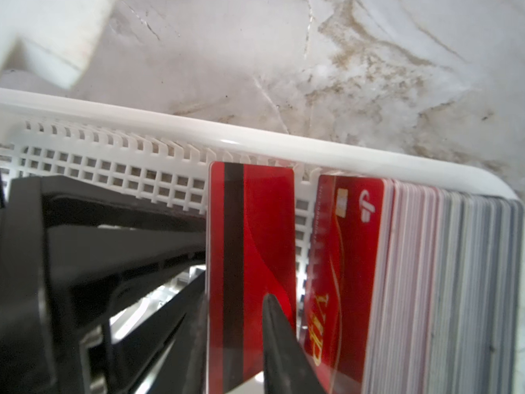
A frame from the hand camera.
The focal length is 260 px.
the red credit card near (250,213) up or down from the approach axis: up
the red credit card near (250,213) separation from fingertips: 3.3 centimetres
